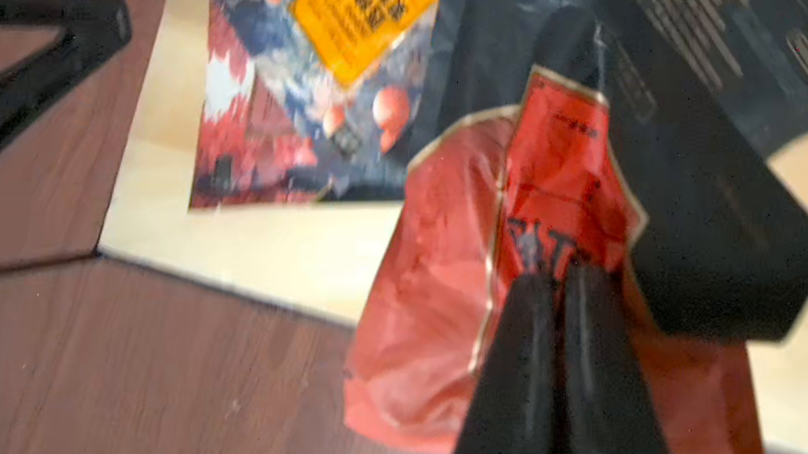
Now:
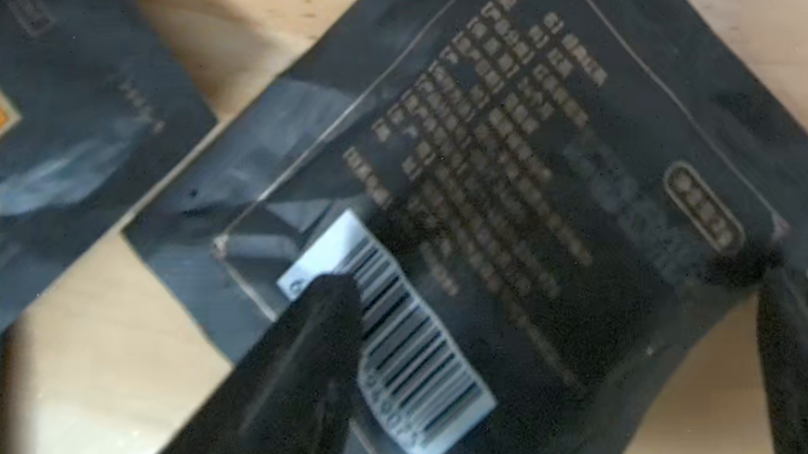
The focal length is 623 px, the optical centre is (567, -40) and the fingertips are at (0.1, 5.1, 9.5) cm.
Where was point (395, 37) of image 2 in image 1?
out of view
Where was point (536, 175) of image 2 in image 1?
[718, 26]
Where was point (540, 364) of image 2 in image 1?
[716, 107]
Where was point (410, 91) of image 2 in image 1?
out of view
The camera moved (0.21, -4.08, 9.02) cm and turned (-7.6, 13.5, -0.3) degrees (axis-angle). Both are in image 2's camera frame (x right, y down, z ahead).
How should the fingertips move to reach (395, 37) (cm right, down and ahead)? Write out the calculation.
Match in image 1: out of view, so can't triangulate
Depth by eye ≈ 9.8 cm
Right of the camera = (x − centre x) × depth / focal length = (395 − 567) × 9.8 / 623 = -2.7 cm
Down from the camera = (y − centre y) × depth / focal length = (37 − (-40)) × 9.8 / 623 = 1.2 cm
Offset = (right, down, depth) − fingertips = (-2.7, 1.2, 9.8) − (0.1, 5.1, 9.5) = (-2.8, -3.9, 0.3) cm
Would closing now pinch that exact spot? no
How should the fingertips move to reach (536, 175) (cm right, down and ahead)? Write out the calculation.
Match in image 1: (718, 26)
Lens distortion: small
Without the rotation = (718, 26) rotated by (7.6, -13.5, 0.3) degrees = (568, -58)
Parallax in y = -58 − 175 = -233 px
Pixels from centre = -58 − (-40) = -18 px
Depth = (focal length × move down − pixels from centre × move ahead) / parallax = (623 × (-4.08) − (-18) × 9.02) / (-233) = (-2541.84 − (-162.36)) / (-233) = -2379.48 / (-233) = 10.2 cm
Right of the camera ≈ -0.5 cm
Down from the camera ≈ 3.3 cm
Offset = (right, down, depth) − fingertips = (-0.5, 3.3, 10.2) − (0.1, 5.1, 9.5) = (-0.6, -1.8, 0.7) cm
Would closing now pinch that exact spot? maybe
